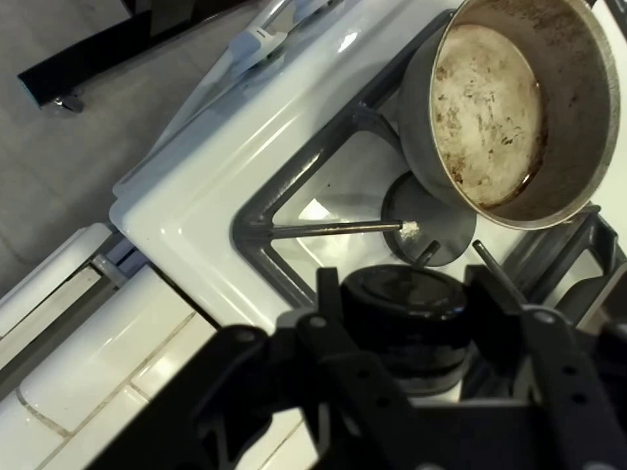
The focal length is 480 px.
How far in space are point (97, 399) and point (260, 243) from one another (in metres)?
0.138

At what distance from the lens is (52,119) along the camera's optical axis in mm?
1091

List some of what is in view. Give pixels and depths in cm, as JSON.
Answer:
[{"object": "tiled desk", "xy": [86, 373], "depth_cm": 29.0}, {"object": "burner", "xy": [442, 221], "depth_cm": 37.6}]

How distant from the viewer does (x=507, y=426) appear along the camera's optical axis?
0.090 m

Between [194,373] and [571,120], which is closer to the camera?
[194,373]

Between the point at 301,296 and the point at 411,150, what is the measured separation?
0.127 metres

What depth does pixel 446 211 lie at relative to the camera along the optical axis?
1.237 ft

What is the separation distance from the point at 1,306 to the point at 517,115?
40.0cm

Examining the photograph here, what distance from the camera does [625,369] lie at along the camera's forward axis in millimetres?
113

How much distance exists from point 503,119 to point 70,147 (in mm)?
1025

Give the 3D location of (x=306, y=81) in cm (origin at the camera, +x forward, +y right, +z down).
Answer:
(33.8, -0.5, -10.8)

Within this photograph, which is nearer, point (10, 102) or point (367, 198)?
point (367, 198)

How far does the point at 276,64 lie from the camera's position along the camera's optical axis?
1.166ft

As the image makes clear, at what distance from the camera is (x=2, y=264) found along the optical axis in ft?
3.507

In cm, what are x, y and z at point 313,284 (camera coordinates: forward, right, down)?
(36.0, 0.0, 3.7)

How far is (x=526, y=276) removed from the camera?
0.421 m

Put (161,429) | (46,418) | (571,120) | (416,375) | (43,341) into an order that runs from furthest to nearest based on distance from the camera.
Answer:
(571,120) → (43,341) → (46,418) → (416,375) → (161,429)

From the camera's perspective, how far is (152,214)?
30.3 centimetres
